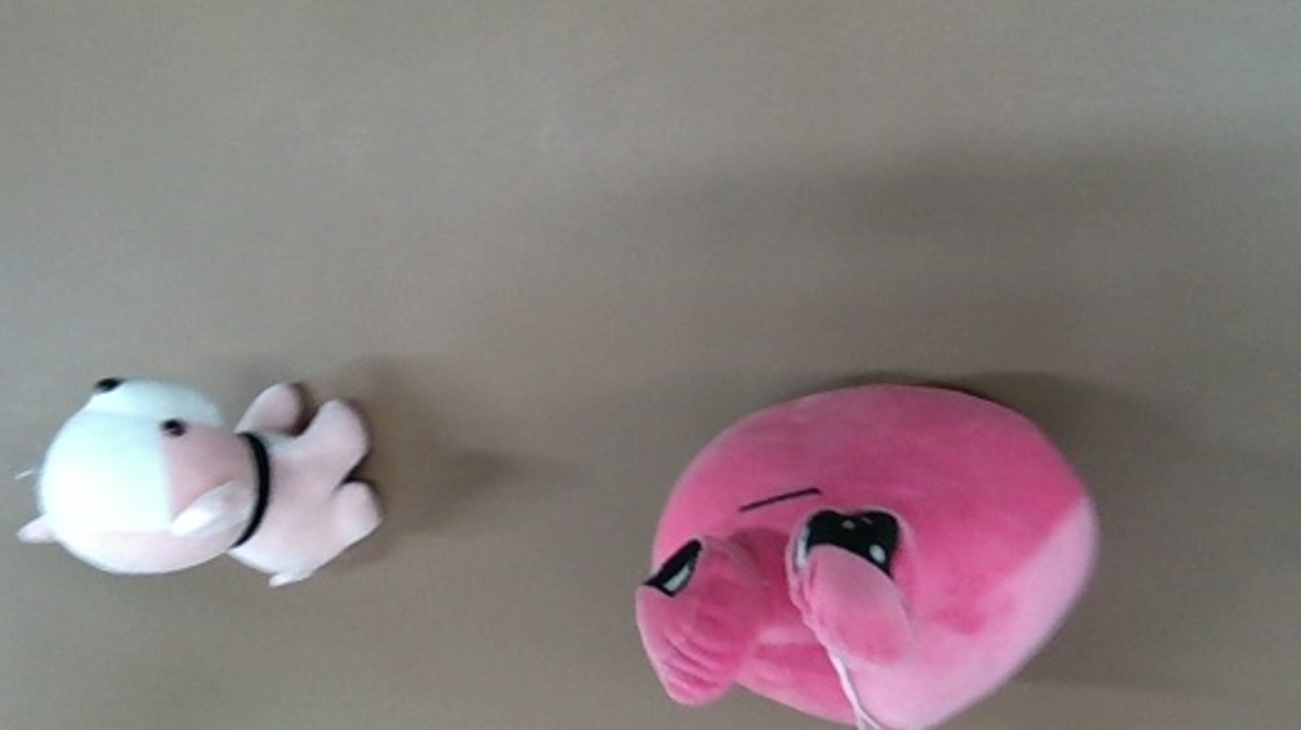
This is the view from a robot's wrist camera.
the small pale pink-and-white plush animal width = 0.093 metres
proximity winner the small pale pink-and-white plush animal vs the pink toy = The pink toy
the pink toy located at (868,556)–the small pale pink-and-white plush animal located at (185,477) distance = 0.400 metres
